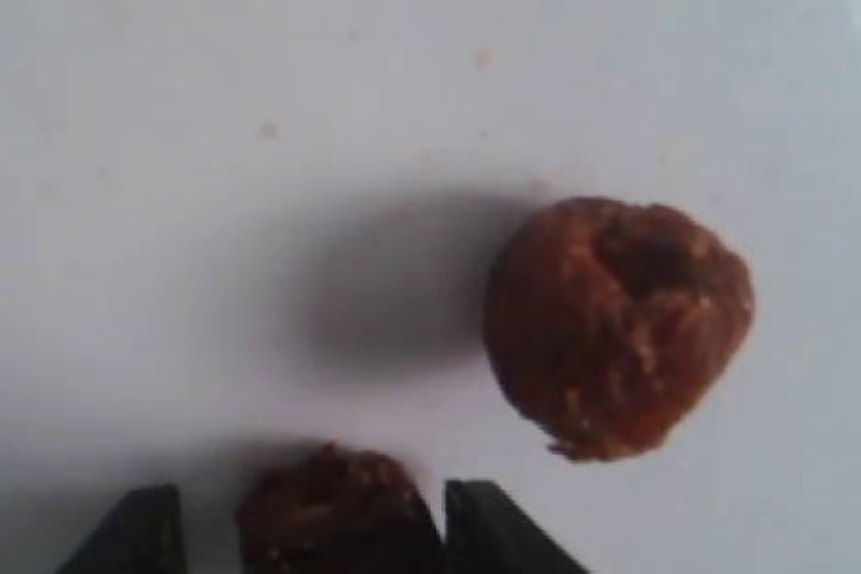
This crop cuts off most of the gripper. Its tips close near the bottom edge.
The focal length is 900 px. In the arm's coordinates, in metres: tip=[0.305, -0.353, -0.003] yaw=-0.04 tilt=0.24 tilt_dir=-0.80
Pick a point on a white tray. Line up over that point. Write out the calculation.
White tray: pixel (91, 197)
Going straight down, the gripper lands at: (311, 553)
Error right in the picture ≈ -0.024 m
Error up in the picture ≈ 0.048 m
Picture right, in the arm's axes = (cos(yaw), sin(yaw)) = (cos(-0.04), sin(-0.04)) = (0.999, -0.040)
Picture up, in the arm's axes = (-sin(yaw), cos(yaw)) = (0.040, 0.999)
Move = error right * picture right + error up * picture up = -0.024 * (0.999, -0.040) + 0.048 * (0.040, 0.999) = (-0.022, 0.049) m
New position = tip + move = (0.305, -0.353) + (-0.022, 0.049) = (0.283, -0.304) m
Length of the move = sqrt((-0.022)^2 + 0.049^2) = 0.054 m
Already lined up (within 0.02 m)? 0.054 >= 0.02, so no
